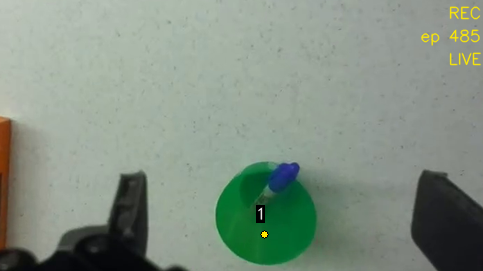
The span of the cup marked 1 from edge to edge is 7.8cm.
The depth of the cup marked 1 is 39.4cm.
